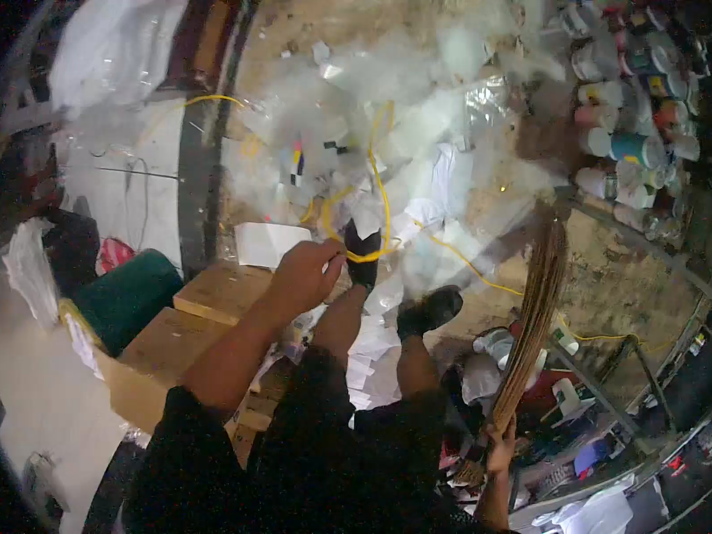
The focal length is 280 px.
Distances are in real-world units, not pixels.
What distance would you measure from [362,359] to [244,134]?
1063 mm

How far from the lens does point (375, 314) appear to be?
3.640ft

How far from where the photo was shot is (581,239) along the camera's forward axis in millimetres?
853

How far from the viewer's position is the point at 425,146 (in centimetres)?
74.9

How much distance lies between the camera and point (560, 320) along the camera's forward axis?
3.170 feet

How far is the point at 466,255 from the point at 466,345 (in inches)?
15.71

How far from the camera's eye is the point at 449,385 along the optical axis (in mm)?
1029

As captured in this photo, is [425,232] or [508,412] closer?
[508,412]

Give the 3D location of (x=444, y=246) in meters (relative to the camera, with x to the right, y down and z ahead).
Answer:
(0.306, -0.071, 0.914)

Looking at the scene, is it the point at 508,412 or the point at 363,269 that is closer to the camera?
the point at 508,412

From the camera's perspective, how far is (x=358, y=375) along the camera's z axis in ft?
4.272

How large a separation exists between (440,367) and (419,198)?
721mm

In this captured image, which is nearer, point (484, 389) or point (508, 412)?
point (508, 412)

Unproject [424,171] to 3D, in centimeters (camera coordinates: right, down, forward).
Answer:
(20.7, -29.5, 78.8)

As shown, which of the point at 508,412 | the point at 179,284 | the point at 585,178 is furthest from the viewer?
the point at 179,284

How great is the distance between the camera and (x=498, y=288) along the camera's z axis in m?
0.956

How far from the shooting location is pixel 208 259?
1.002m

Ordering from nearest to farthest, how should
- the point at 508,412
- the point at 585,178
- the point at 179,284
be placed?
the point at 508,412
the point at 585,178
the point at 179,284

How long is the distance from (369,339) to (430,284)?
1.226ft

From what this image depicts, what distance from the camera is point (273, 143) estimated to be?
0.826 m

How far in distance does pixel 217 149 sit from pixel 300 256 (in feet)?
2.466

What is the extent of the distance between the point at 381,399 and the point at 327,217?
98.5cm

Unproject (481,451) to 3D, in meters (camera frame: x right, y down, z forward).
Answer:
(0.234, 0.364, 0.402)
